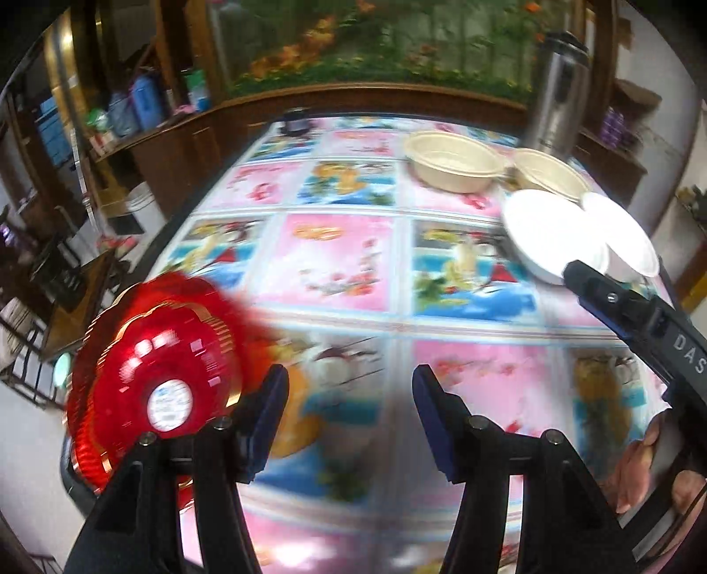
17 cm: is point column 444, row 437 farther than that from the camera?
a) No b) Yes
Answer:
a)
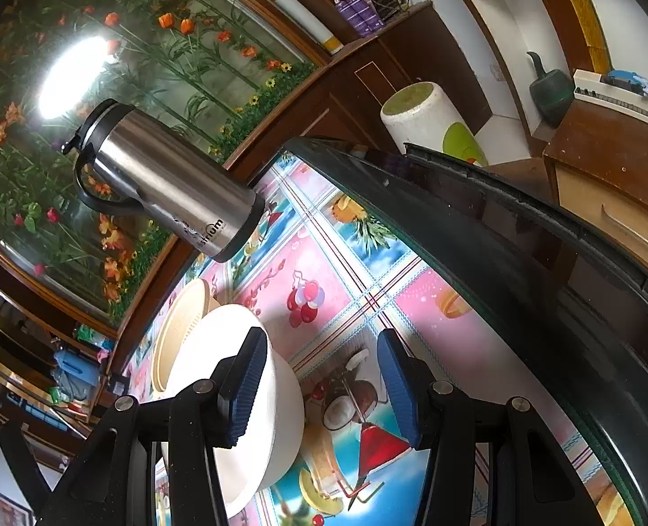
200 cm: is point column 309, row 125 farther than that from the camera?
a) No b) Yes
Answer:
a)
